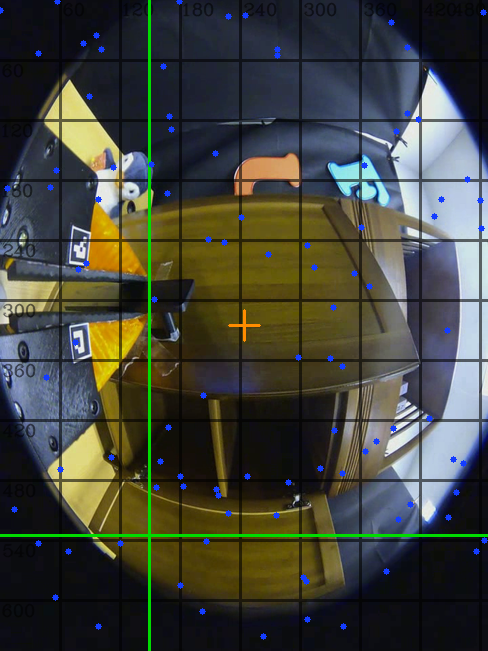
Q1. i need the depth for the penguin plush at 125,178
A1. 10.3 in

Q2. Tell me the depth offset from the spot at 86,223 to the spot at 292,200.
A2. 7.7 in

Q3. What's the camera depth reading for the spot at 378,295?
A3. 6.5 in

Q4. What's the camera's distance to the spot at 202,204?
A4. 10.3 in

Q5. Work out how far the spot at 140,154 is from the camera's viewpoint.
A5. 10.2 in

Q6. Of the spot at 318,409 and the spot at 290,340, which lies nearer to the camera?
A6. the spot at 290,340

